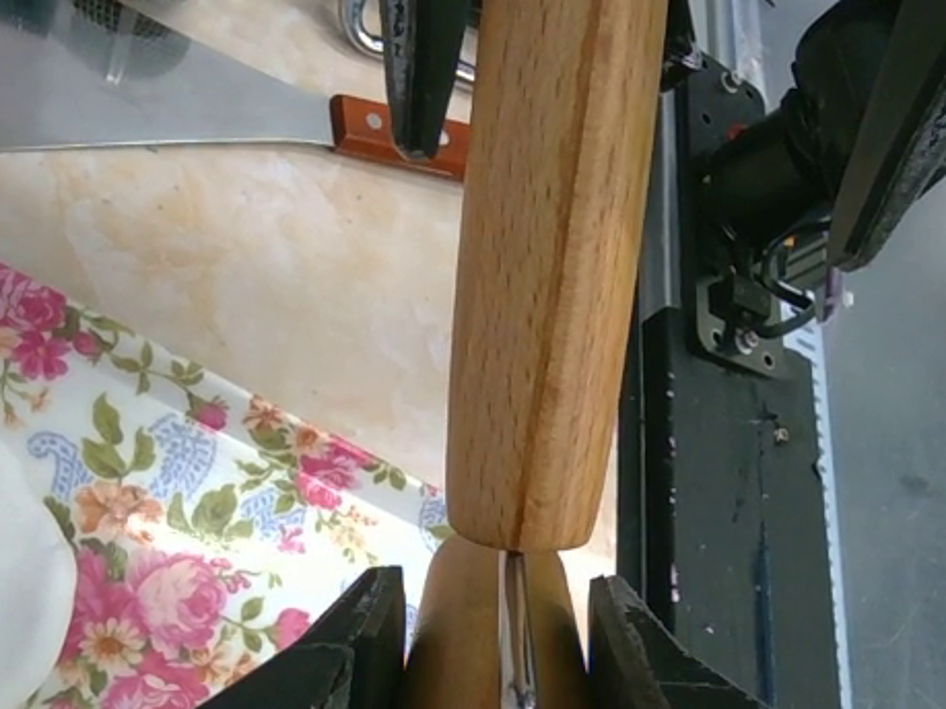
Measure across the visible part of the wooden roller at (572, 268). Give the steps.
Real span ≈ 2.4 cm
Edge pixels: (460, 257), (634, 275)
Apparent span = √((634 - 460)² + (275 - 257)²) = 175 px
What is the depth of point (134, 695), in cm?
26.0
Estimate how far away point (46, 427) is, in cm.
26.5
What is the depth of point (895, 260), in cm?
61.5
